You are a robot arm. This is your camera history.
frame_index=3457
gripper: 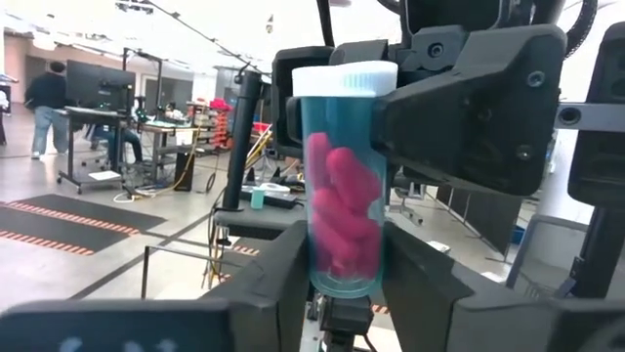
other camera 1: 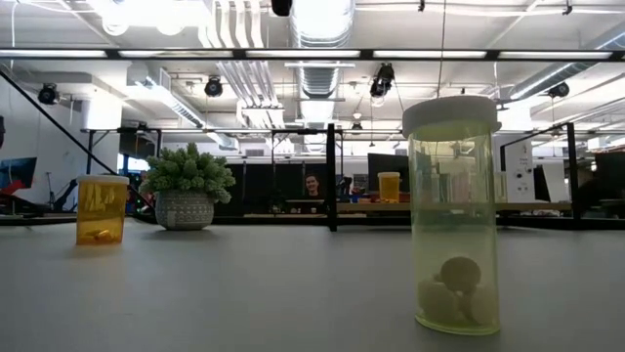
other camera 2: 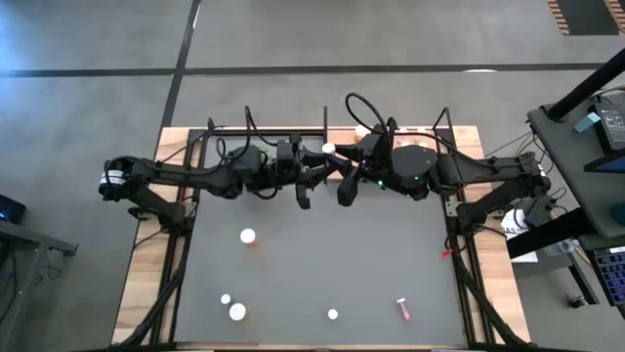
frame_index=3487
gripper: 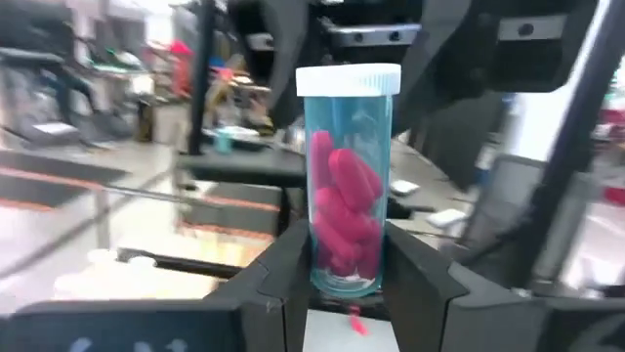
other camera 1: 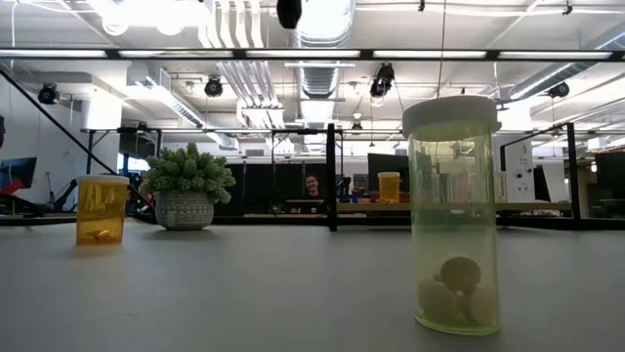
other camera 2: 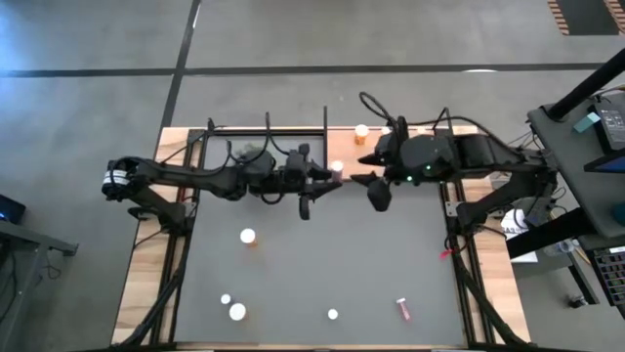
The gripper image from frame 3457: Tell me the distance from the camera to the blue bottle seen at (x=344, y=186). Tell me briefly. Maybe 0.08 m.
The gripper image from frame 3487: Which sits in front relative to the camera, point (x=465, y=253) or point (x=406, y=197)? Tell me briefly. Point (x=465, y=253) is in front.
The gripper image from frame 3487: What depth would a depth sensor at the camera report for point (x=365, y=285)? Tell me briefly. Roughly 0.09 m.
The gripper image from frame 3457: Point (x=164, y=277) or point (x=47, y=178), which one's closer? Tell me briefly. I'd say point (x=164, y=277).
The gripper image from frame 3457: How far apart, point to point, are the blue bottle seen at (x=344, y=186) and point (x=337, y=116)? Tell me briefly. Around 0.02 m.
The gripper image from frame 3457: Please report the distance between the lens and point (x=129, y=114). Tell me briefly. 3.92 m from the camera.
